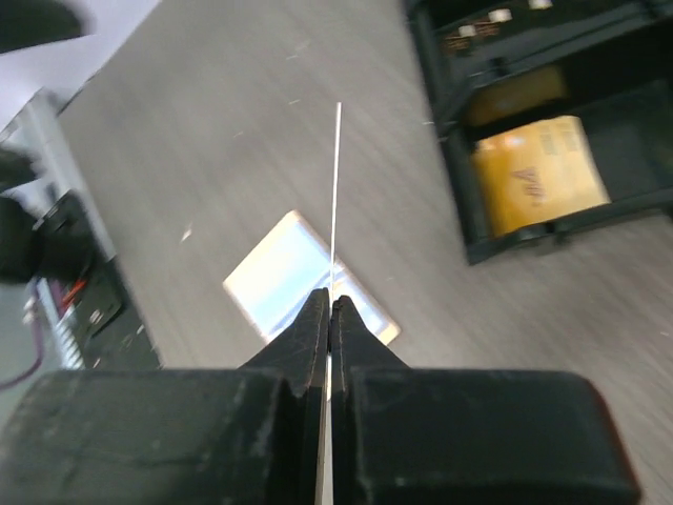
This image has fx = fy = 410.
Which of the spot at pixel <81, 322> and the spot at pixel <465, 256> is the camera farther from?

spot at pixel <81, 322>

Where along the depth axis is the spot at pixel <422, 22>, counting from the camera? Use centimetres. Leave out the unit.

34.4

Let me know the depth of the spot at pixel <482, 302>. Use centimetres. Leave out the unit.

32.7

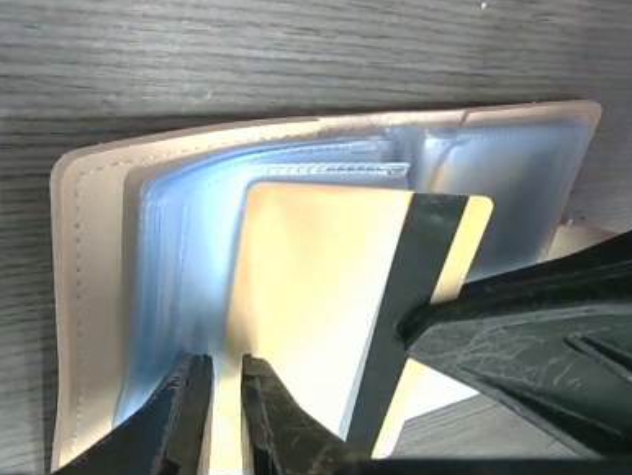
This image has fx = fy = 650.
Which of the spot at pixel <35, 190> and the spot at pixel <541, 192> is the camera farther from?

spot at pixel <541, 192>

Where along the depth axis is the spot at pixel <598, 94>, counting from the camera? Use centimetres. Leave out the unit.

19.8

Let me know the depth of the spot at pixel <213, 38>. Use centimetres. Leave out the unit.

11.9

